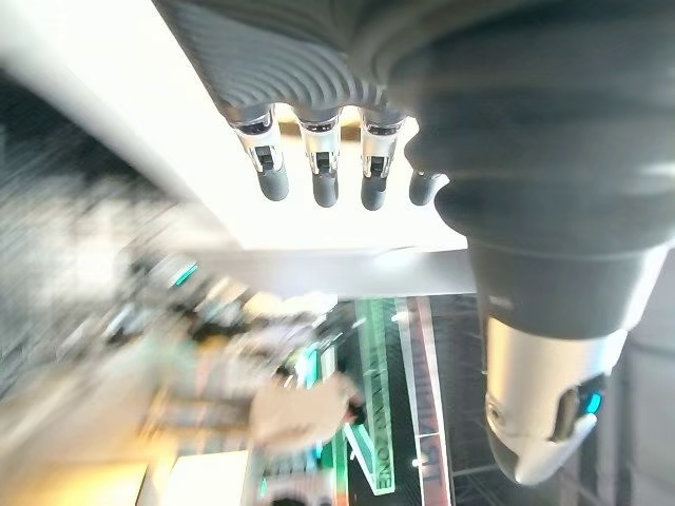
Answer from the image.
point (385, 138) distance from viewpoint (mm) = 137
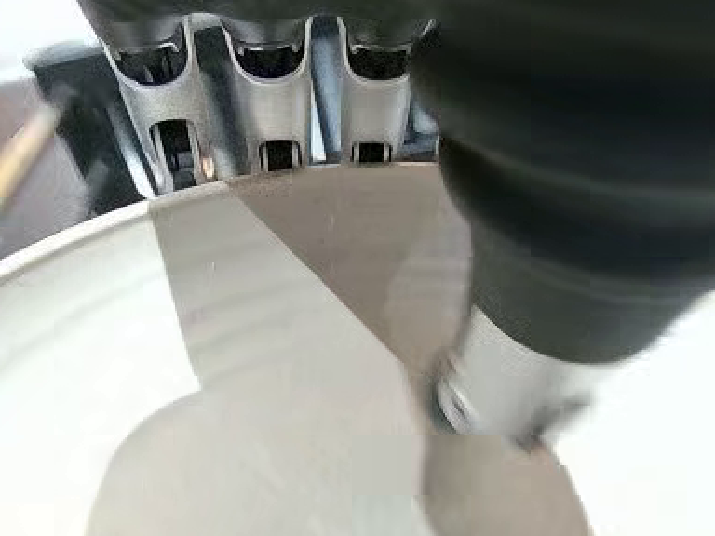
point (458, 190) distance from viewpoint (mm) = 61
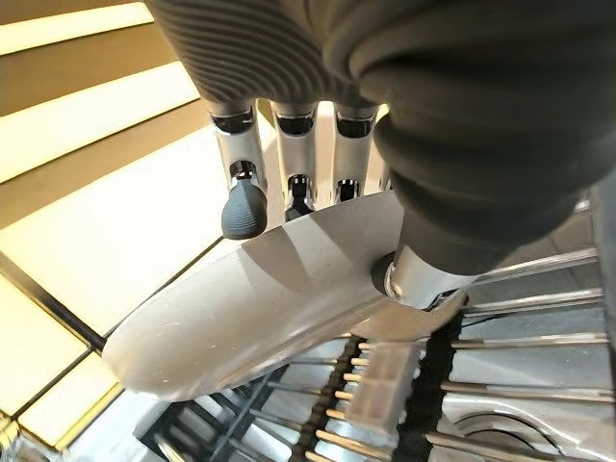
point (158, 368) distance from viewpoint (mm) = 125
